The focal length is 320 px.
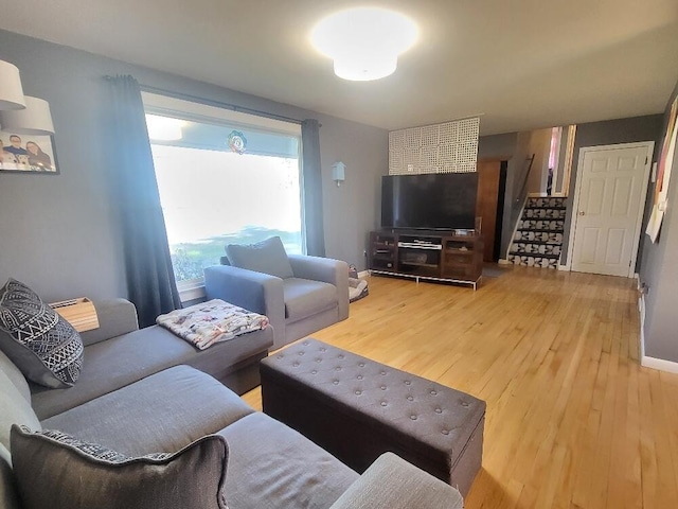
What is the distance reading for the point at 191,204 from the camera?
307 cm

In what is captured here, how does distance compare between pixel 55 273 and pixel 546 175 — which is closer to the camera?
pixel 55 273

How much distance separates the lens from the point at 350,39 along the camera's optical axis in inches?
80.0

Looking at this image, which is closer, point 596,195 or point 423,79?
point 423,79

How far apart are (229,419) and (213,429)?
7 cm

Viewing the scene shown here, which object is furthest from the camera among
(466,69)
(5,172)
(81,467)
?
(466,69)

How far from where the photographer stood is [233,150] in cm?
329

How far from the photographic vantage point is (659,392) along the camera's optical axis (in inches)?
80.2

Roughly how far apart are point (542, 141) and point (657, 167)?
378 cm

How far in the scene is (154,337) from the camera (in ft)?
6.35

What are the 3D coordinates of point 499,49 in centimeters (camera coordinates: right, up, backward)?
(115, 147, -231)

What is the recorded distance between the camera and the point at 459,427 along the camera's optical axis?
1218 mm

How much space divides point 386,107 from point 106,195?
3.00m

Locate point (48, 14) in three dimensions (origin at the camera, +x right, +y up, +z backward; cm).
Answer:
(-165, 137, -183)

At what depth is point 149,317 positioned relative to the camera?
265cm

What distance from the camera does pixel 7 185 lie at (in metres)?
2.07

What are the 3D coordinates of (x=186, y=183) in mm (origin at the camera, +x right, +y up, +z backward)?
(-1428, 662, -3029)

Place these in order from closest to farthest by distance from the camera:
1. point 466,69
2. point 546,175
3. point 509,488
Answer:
point 509,488, point 466,69, point 546,175

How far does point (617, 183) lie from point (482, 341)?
3939mm

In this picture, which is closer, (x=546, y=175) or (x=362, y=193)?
(x=362, y=193)

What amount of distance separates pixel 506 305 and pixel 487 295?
16.0 inches

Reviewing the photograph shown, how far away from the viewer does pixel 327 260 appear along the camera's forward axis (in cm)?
327

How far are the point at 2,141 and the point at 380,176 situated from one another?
4.21 metres
